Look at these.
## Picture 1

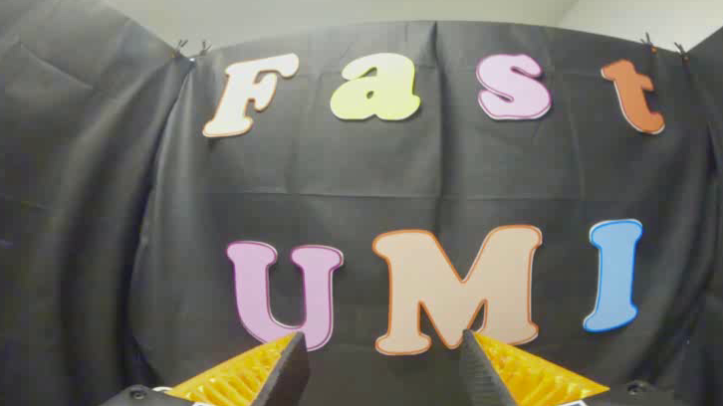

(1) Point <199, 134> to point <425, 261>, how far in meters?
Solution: About 0.745 m apart.
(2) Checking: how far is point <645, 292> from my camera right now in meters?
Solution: Roughly 0.565 m.
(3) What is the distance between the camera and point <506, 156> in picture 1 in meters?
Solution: Around 0.709 m.
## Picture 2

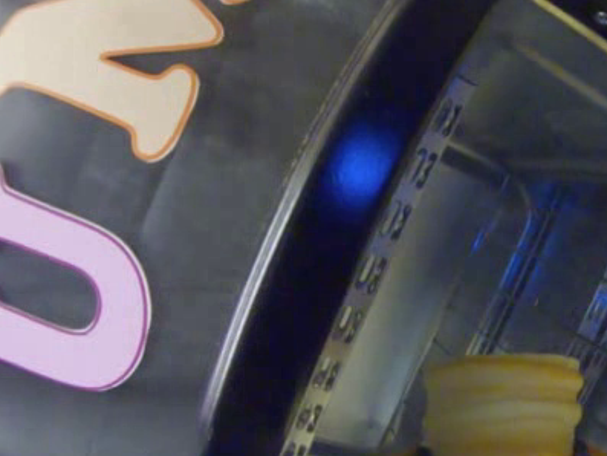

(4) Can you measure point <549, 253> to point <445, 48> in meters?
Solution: Looks like 0.220 m.
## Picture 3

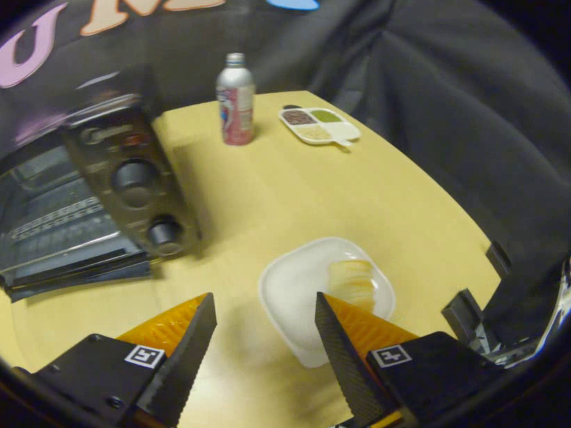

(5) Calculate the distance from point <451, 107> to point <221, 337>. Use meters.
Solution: Looks like 0.866 m.
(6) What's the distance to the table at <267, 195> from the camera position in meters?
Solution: 0.334 m.
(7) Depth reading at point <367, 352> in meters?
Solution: Point <367, 352> sits about 0.074 m away.
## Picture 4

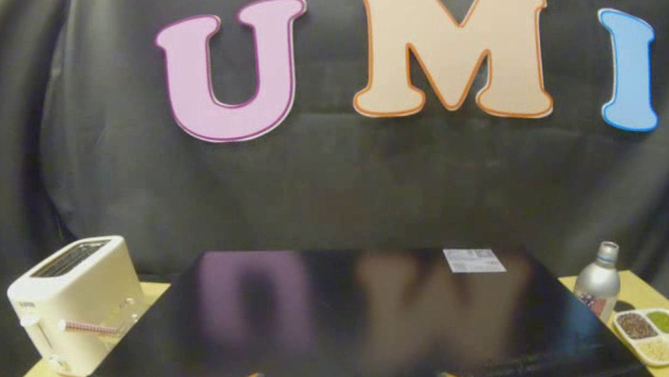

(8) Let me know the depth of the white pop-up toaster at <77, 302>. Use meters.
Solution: That's 0.333 m.
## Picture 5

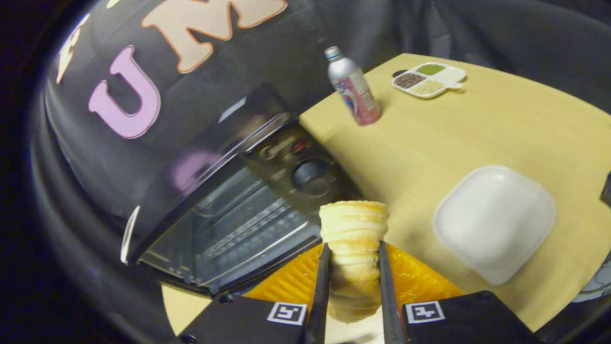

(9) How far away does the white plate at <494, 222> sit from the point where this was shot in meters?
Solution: 0.179 m, roughly.
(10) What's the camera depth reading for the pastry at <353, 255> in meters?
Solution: Roughly 0.118 m from the viewpoint.
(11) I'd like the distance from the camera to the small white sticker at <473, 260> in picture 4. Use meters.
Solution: That's 0.290 m.
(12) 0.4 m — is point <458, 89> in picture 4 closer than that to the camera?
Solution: No.
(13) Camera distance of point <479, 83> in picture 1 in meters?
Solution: Somewhere near 0.770 m.
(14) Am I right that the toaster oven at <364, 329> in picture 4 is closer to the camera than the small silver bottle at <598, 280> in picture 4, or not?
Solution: Yes.
